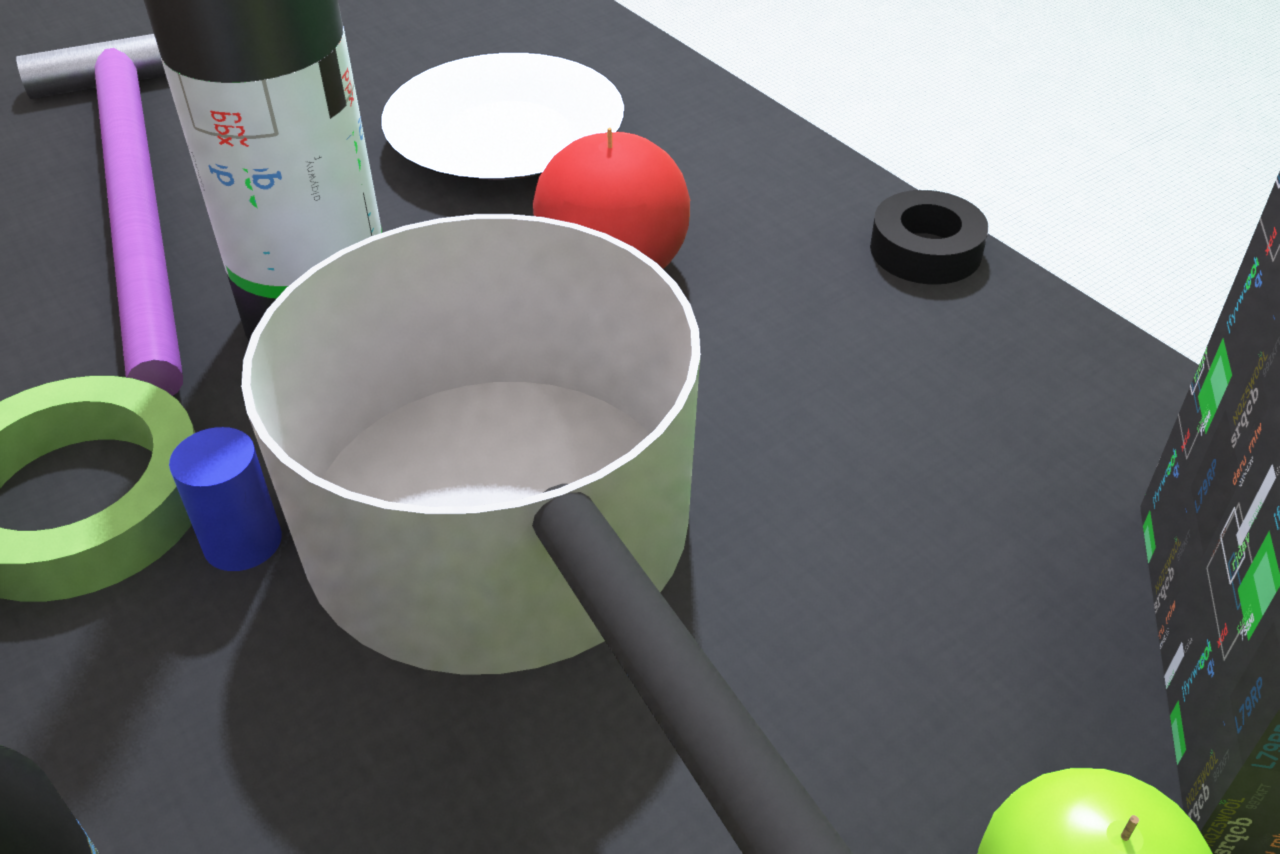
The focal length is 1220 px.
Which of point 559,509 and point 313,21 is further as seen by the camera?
point 313,21

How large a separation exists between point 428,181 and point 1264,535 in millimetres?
489

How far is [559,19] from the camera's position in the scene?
85.4 cm

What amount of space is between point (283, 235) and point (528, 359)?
12.2 centimetres

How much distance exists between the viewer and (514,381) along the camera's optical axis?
579mm

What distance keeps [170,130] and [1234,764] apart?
0.67 metres

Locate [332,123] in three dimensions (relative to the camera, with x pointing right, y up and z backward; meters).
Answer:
(-0.132, 0.130, -0.524)

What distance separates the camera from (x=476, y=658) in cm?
45.9

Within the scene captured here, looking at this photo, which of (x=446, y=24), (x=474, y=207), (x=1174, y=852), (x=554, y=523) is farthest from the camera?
(x=446, y=24)

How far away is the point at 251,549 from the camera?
0.50m

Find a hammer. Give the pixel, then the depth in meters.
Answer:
[124, 191], 0.659 meters

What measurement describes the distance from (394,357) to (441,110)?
261 mm

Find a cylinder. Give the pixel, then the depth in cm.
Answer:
(226,498), 47.5 cm

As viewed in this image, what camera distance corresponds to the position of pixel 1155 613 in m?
0.48

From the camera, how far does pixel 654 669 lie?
338 mm

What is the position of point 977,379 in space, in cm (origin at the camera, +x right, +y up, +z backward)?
(16.1, 2.3, -58.4)

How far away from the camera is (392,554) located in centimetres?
41.8

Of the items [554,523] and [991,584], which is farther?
[991,584]

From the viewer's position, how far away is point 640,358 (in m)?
0.53
